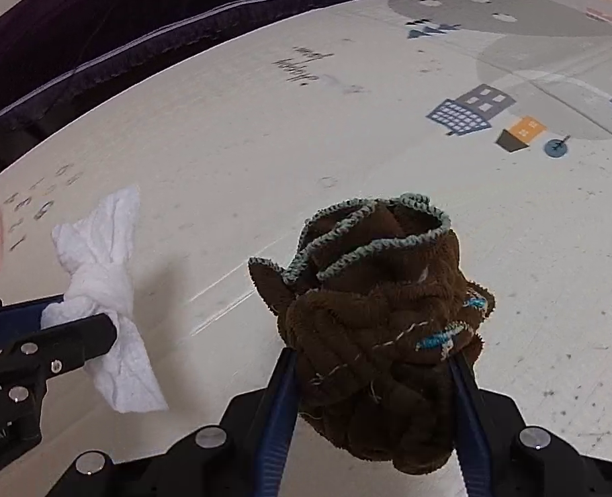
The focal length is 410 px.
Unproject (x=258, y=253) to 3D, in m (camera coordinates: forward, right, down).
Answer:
(0.308, -0.035, 0.004)

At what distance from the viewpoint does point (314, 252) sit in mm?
125

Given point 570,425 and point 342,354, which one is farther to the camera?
point 570,425

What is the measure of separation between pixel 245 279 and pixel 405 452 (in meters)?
0.205

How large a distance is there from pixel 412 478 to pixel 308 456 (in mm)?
62

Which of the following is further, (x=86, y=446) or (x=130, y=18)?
(x=130, y=18)

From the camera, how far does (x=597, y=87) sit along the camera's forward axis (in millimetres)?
386

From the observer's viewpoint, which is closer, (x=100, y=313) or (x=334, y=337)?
(x=334, y=337)

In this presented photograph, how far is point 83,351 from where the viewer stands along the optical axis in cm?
14.3

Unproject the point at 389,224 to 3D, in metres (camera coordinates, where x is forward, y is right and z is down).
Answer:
(0.118, 0.024, -0.007)

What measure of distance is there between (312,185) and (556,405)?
0.821 ft

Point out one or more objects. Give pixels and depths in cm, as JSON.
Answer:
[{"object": "brown knit cloth", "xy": [379, 323], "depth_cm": 10.5}]

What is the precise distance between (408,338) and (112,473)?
79 mm

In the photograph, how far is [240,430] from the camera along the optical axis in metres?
0.086

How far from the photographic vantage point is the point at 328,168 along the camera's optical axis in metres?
0.351

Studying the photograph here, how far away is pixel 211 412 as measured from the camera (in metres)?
0.243

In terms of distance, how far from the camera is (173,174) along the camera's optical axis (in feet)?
1.237

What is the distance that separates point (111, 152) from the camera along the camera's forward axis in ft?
1.377
